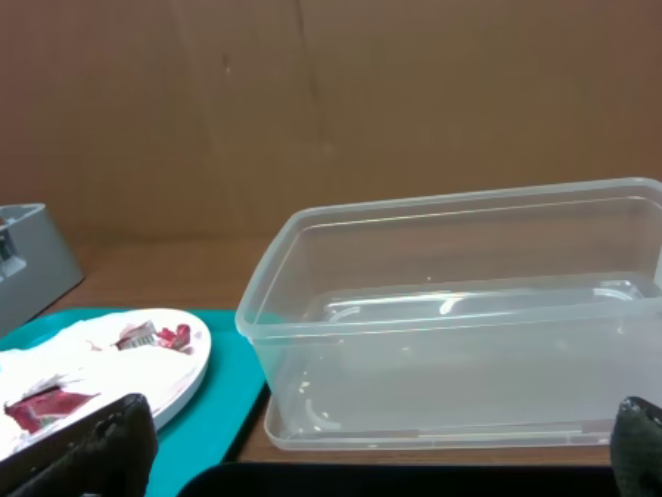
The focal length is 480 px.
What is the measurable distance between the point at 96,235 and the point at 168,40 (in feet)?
1.055

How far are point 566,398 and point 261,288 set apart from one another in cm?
21.0

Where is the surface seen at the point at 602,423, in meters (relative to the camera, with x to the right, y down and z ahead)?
(0.172, 0.112, 0.286)

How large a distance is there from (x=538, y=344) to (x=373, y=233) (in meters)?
0.202

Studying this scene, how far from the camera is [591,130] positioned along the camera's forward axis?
0.520m

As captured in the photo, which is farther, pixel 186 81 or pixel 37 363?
pixel 186 81

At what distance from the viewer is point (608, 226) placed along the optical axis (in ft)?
1.284

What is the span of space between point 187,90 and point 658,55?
0.541m

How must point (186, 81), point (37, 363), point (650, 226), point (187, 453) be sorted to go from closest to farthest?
point (187, 453) < point (650, 226) < point (37, 363) < point (186, 81)

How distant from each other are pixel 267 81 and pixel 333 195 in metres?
0.161

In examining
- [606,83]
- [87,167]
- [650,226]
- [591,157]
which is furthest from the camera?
[87,167]

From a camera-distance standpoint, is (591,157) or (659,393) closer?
(659,393)

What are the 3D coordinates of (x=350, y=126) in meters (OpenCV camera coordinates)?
(0.025, -0.149, 0.584)

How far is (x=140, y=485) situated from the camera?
9.5 centimetres

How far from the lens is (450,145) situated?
566 mm

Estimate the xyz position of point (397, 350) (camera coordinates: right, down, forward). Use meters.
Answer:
(0.039, 0.059, 0.275)

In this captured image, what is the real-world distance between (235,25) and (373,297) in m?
0.352

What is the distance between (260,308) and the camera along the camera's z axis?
32.4cm

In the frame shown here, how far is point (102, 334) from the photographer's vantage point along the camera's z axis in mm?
474

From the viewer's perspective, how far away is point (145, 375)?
385mm

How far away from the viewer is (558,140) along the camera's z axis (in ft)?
1.753

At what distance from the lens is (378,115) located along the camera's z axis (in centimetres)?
56.9

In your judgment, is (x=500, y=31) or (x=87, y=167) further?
(x=87, y=167)
